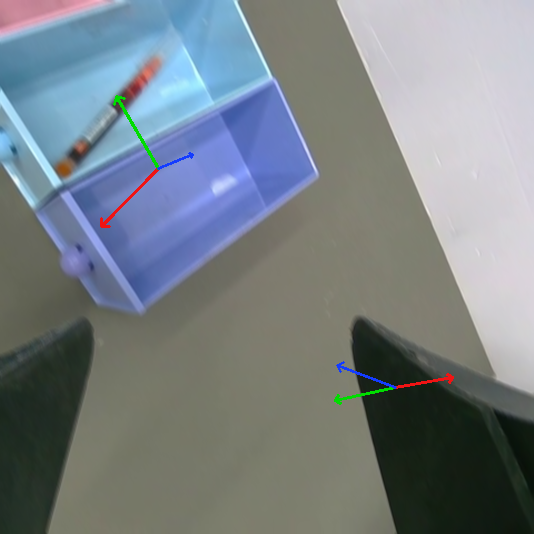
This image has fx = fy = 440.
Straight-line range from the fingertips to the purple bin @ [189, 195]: 20.2 cm.
